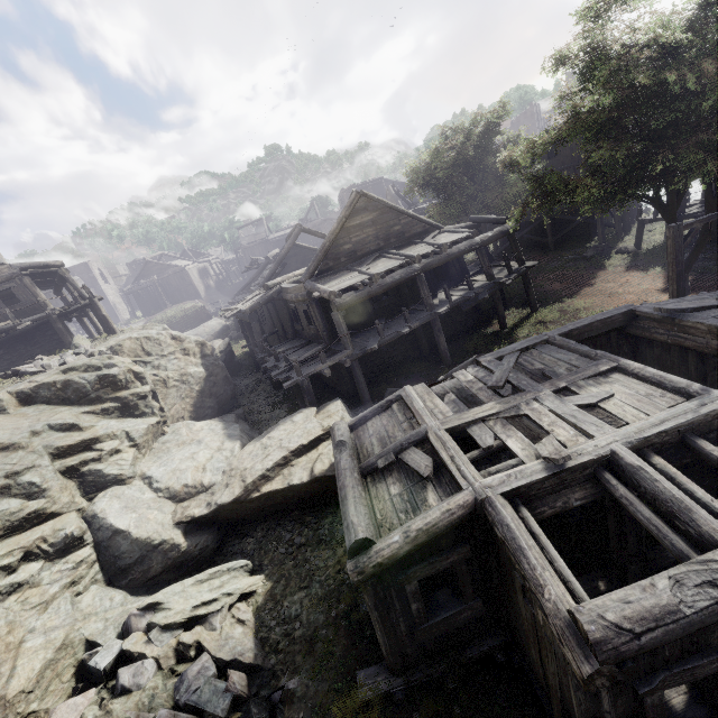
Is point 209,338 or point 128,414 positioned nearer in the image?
point 128,414

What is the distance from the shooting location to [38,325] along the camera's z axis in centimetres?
2058

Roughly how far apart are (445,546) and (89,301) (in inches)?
956

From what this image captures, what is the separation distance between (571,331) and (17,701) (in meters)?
14.8

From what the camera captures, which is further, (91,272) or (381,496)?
(91,272)

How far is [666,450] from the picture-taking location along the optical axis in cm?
594

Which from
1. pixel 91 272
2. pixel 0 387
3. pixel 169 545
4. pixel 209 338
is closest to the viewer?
pixel 169 545

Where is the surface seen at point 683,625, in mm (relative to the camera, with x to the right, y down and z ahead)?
(3410, 2798, 3770)

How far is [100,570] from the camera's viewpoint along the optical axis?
955cm

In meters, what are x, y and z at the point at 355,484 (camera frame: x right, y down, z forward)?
(-0.08, 2.55, 7.31)

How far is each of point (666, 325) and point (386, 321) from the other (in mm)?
10619

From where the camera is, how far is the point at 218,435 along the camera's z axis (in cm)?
1451

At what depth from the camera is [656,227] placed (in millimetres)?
27109

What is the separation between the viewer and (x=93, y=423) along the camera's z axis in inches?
488

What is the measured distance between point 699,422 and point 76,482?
15.2 m

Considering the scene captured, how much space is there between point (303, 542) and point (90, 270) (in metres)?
73.2

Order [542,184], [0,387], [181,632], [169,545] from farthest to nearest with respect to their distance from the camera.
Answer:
[542,184]
[0,387]
[169,545]
[181,632]

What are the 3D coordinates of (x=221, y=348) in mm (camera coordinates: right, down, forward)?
(-9528, -739, 24891)

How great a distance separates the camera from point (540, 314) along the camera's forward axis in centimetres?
1980

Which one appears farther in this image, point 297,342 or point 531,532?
point 297,342

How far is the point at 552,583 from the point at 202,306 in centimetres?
4465

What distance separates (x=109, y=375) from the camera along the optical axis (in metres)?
13.7

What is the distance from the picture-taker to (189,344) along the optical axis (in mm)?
18828
